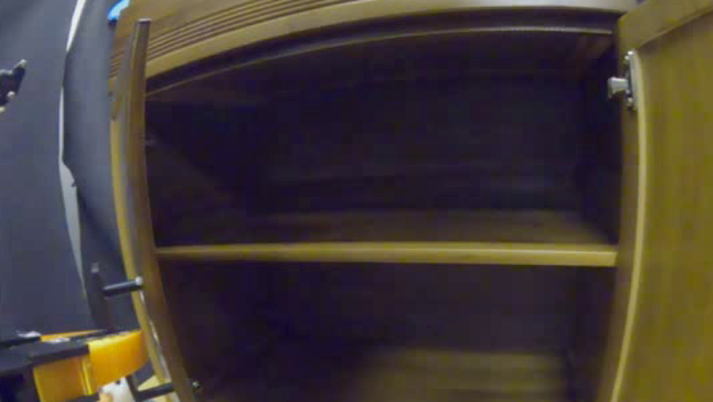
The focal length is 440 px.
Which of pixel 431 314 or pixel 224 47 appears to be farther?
pixel 431 314

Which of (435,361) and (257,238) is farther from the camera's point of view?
(435,361)

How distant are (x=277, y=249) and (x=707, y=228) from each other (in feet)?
1.158

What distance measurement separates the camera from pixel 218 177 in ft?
2.034

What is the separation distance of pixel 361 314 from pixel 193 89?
51.0cm

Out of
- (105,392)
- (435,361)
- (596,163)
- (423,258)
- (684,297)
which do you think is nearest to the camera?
(684,297)

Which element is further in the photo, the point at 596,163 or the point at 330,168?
the point at 330,168

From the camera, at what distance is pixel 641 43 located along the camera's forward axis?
23.9 centimetres

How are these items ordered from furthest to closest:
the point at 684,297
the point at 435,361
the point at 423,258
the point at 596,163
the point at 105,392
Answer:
1. the point at 435,361
2. the point at 105,392
3. the point at 596,163
4. the point at 423,258
5. the point at 684,297

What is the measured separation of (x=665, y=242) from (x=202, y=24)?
0.482 metres

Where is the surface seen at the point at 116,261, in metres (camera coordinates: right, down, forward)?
(-0.600, 0.130, 0.931)

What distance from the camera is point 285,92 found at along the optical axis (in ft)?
2.134

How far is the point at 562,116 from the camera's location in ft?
1.777

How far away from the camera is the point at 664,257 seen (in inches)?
8.98

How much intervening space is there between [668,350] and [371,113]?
533 millimetres

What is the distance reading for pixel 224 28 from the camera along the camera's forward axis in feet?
1.303

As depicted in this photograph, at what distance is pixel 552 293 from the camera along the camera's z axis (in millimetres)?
608

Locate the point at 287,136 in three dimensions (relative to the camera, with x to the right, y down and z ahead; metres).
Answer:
(-0.112, -0.122, 0.686)

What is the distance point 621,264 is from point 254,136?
0.584 m

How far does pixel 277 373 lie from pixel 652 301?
59.3 cm

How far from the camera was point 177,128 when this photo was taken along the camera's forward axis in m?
0.543

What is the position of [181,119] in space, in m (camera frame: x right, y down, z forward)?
(-0.242, -0.138, 0.549)

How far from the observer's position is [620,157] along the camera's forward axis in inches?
12.16
